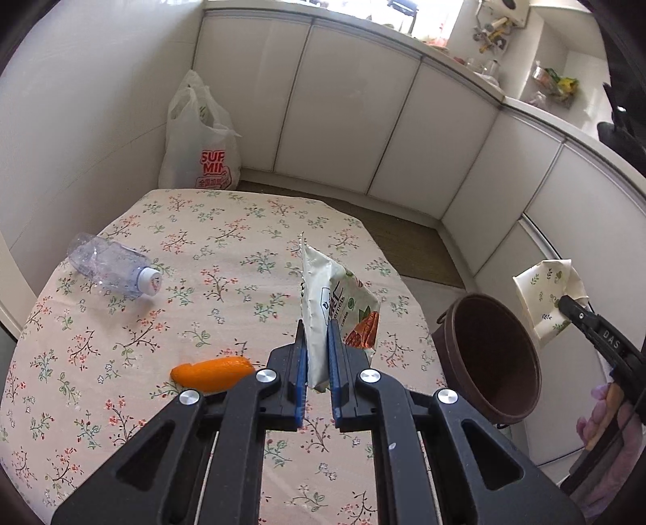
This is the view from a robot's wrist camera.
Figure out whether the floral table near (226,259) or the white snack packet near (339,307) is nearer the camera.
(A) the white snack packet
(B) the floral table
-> A
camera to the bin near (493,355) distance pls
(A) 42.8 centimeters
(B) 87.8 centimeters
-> A
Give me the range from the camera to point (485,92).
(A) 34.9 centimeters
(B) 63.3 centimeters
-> B
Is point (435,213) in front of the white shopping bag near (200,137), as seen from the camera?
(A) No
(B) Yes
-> A
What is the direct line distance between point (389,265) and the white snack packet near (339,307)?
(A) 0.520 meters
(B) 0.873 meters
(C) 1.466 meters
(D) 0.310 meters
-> D
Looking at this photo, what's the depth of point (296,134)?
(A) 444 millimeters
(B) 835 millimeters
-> B
